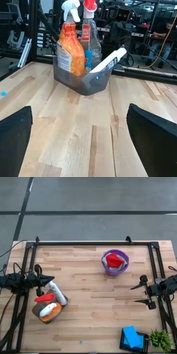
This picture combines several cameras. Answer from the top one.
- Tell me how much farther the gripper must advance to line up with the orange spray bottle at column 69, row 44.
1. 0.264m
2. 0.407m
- 2
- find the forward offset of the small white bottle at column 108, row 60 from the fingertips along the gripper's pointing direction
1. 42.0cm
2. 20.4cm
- 1
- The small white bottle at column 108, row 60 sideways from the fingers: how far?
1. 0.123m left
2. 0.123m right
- 2
